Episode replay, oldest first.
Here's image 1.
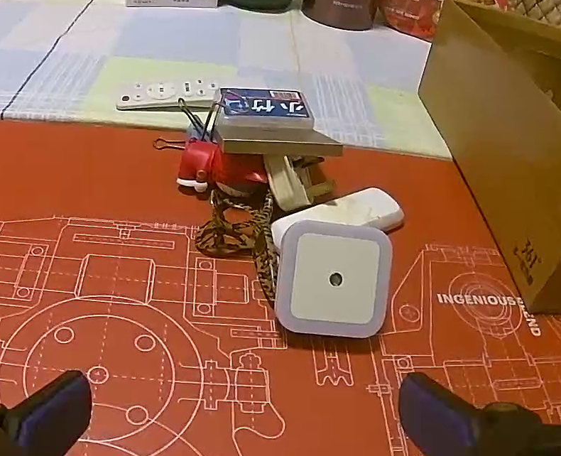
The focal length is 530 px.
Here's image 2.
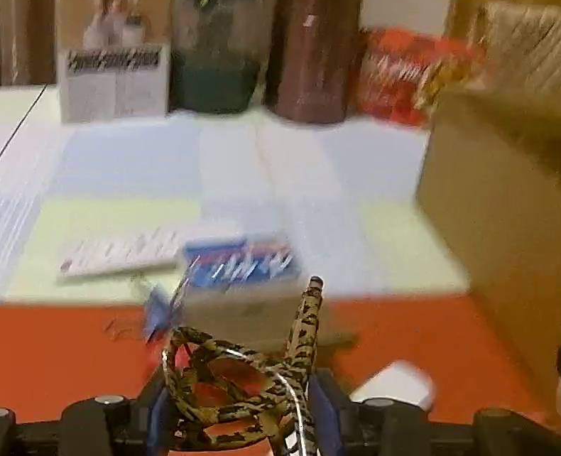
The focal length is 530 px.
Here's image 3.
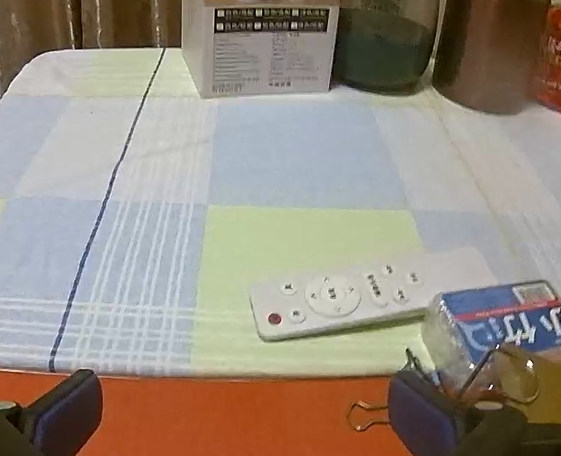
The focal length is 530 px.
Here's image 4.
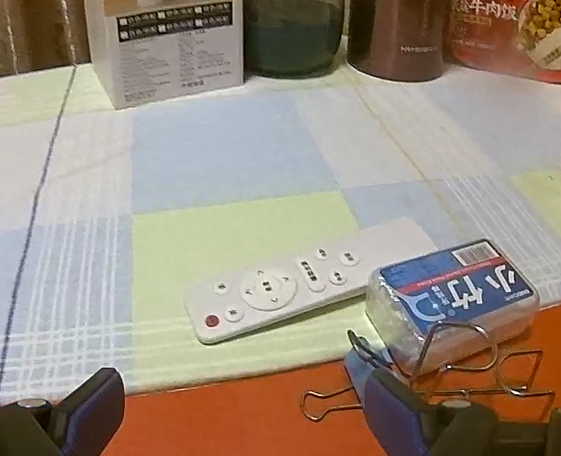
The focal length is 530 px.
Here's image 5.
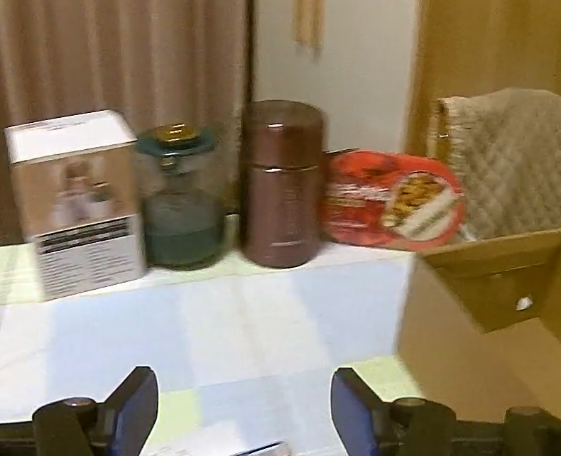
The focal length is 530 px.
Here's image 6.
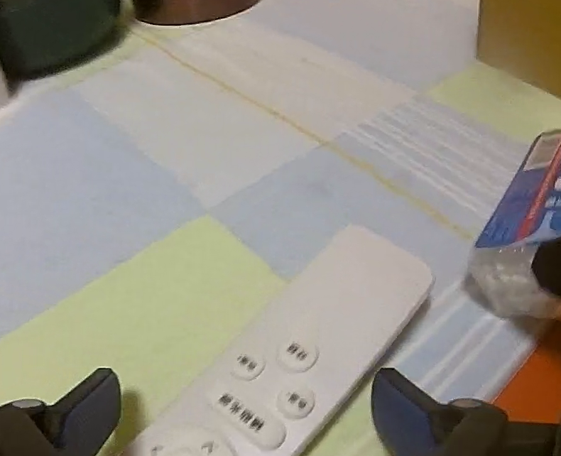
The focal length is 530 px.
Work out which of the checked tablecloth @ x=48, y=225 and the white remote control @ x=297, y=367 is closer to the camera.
white remote control
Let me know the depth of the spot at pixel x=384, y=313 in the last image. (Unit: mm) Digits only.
160
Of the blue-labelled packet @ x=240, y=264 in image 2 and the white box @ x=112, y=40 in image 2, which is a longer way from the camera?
white box
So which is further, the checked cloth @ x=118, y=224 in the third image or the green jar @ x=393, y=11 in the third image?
green jar
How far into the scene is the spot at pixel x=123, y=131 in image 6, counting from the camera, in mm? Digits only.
281
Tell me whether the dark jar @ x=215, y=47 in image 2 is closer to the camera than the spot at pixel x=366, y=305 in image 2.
No.
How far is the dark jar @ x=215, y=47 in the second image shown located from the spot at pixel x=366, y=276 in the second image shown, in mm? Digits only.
349
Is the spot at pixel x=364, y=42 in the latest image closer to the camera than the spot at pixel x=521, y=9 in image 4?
Yes.
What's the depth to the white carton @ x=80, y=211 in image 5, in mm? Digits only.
558
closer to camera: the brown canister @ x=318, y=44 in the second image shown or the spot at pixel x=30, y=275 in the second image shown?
spot at pixel x=30, y=275 in the second image shown
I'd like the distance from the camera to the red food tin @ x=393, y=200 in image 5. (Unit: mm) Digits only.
708
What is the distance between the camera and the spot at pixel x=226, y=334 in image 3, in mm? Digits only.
278
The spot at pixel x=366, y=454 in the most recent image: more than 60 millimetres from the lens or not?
Yes.
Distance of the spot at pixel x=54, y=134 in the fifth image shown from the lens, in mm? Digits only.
556
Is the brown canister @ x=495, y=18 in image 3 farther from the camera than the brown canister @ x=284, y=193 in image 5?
No.
